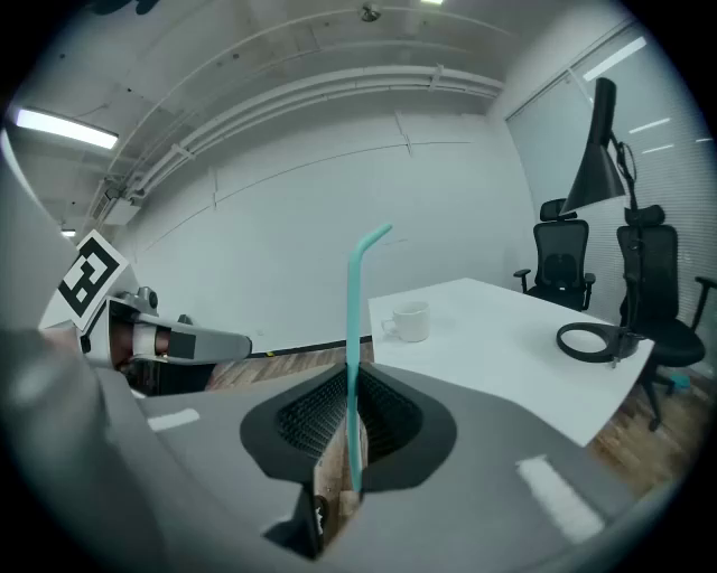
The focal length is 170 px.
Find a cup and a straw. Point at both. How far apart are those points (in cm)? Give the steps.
Cup: at (411, 321), depth ≈ 39.9 cm
Straw: at (354, 347), depth ≈ 10.7 cm
Gap across the image ≈ 14.1 cm
Depth gap = 39.9 - 10.7 = 29.2 cm
Straight-line distance = sqrt(gap across the image^2 + depth gap^2) = sqrt(14.1^2 + 29.2^2) = 32.4 cm
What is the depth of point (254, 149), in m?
1.50
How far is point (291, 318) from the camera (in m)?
1.80
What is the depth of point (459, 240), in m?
1.64
